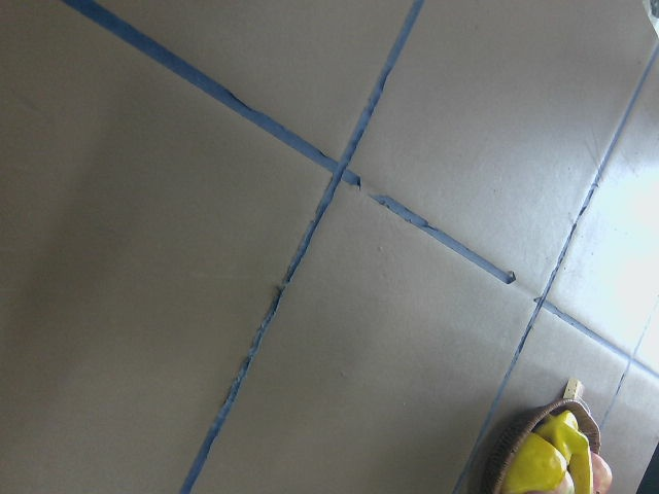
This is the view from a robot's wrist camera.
Between the spot at [65, 190] and the spot at [413, 46], which is at greater depth?
The spot at [413, 46]
The spot at [631, 191]: more than 70 inches from the lens or not? Return a boolean.
False
Next, the distance between the spot at [65, 190] and the spot at [390, 213]. (Unit: inches) Round it. Write numbers in words.
Ten inches
